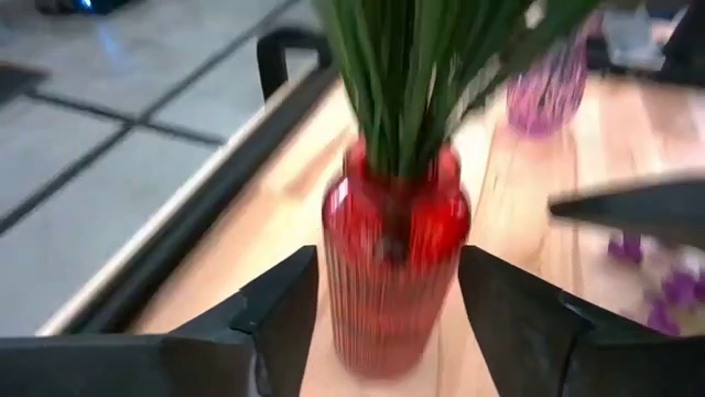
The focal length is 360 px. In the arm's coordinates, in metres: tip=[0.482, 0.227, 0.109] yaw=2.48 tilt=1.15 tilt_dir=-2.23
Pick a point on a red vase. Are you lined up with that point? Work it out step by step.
Red vase: at (393, 259)
Going straight down, the gripper lands at: (389, 264)
Error right in the picture ≈ 0.001 m
Error up in the picture ≈ 0.000 m
Picture right, in the arm's axes = (cos(yaw), sin(yaw)) = (cos(2.48), sin(2.48)) = (-0.789, 0.614)
Picture up, in the arm's axes = (-sin(yaw), cos(yaw)) = (-0.614, -0.789)
Move = error right × picture right + error up × picture up = 0.001 × (-0.789, 0.614) + 0.000 × (-0.614, -0.789) = (-0.001, 0.001) m
New position = tip + move = (0.482, 0.227) + (-0.001, 0.001) = (0.481, 0.228) m
Length of the move = √((-0.001)² + 0.001²) = 0.001 m
Lined up (within 0.02 m)? 0.001 < 0.02, so yes
